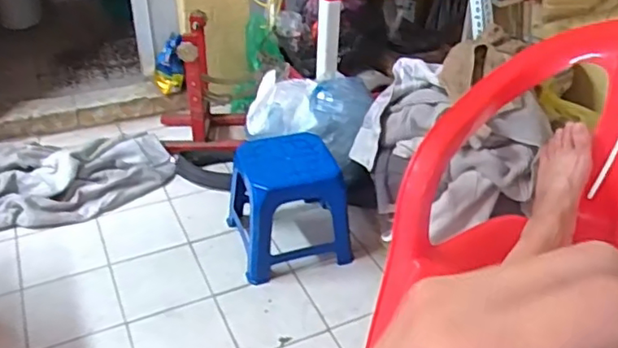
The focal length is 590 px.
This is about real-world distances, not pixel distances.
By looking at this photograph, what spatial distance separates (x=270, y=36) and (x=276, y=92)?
0.322 meters

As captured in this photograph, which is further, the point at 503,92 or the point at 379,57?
the point at 379,57

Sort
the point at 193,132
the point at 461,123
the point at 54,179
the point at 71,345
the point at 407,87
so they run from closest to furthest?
the point at 461,123 → the point at 71,345 → the point at 407,87 → the point at 54,179 → the point at 193,132

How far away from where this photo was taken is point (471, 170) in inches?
48.71

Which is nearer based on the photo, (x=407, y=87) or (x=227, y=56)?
(x=407, y=87)

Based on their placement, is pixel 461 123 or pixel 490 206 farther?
pixel 490 206

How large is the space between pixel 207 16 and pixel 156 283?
782 millimetres

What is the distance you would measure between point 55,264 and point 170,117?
2.205 ft

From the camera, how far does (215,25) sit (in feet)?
5.632

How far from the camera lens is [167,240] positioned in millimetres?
1458

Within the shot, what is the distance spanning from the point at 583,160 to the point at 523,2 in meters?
0.710

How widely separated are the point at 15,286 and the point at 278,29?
0.944 meters

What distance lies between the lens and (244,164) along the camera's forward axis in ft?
4.499

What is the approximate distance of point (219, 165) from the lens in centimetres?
171.6

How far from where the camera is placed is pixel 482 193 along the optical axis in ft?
4.034

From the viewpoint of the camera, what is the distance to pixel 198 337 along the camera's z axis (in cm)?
123.2

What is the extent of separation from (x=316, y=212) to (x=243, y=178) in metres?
0.277

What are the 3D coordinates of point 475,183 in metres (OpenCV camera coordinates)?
(0.345, 0.019, 1.230)

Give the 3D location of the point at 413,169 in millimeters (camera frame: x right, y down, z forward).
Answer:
(147, -6, 835)

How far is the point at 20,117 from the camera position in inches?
65.77

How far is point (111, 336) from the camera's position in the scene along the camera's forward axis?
4.011 feet

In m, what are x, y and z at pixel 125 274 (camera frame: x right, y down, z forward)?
(-0.417, 0.228, 1.348)

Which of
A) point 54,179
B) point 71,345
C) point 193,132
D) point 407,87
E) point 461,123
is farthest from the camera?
point 193,132
